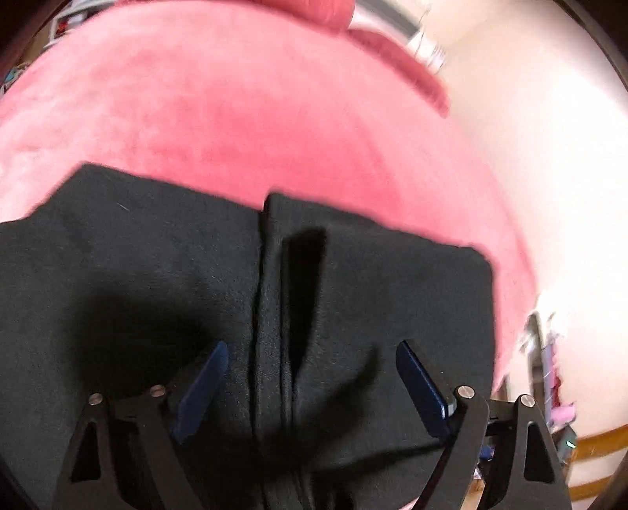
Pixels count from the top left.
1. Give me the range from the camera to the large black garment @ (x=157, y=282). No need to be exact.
0.11 m
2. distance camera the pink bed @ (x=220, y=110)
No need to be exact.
0.16 m
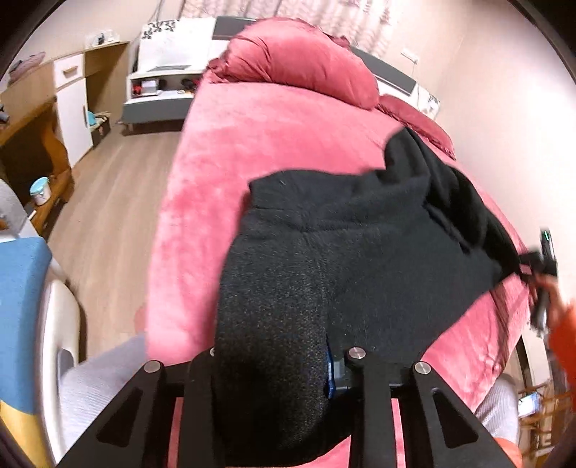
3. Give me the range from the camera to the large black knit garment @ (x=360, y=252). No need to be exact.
0.19 m
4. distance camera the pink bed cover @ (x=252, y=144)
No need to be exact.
0.37 m
